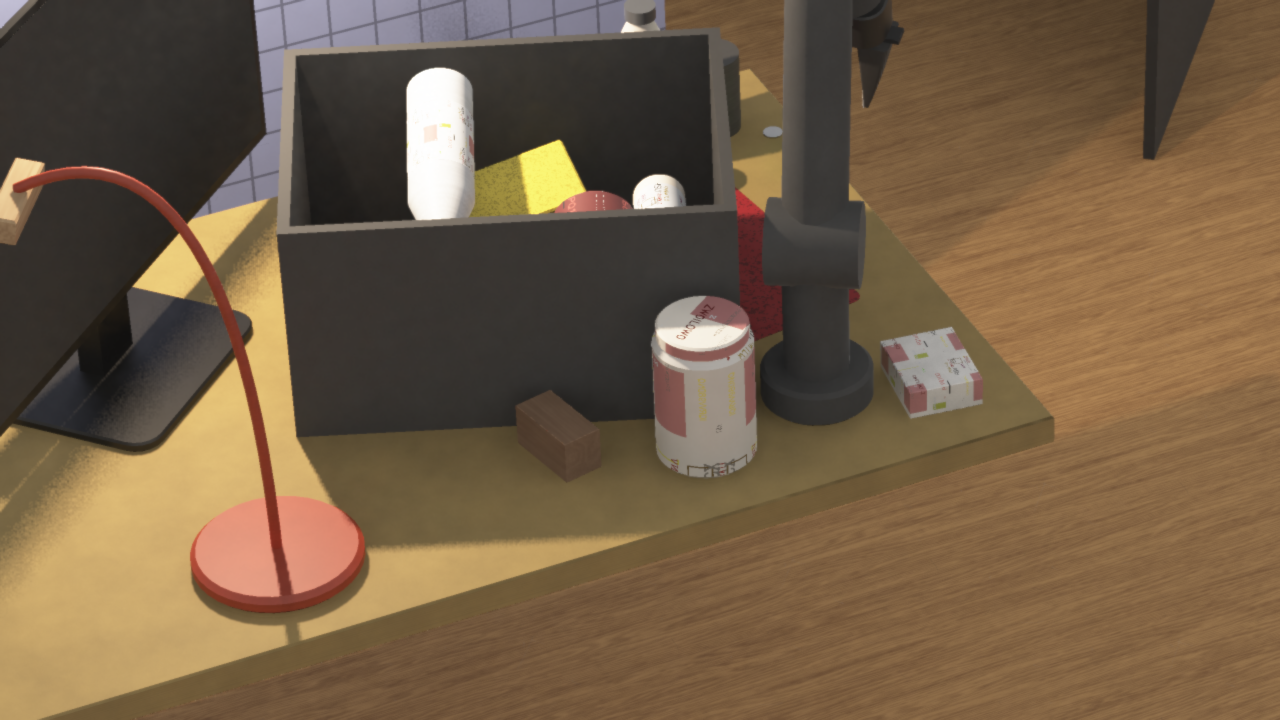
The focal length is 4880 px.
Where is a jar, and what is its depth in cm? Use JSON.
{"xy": [704, 387], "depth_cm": 422.2}
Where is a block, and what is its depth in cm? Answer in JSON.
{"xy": [558, 436], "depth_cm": 427.5}
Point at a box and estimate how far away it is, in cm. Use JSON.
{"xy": [931, 372], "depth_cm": 435.4}
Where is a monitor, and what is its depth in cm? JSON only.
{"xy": [99, 238], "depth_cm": 433.8}
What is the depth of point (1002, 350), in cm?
553.8
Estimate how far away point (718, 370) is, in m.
4.214
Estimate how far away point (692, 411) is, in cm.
423.9
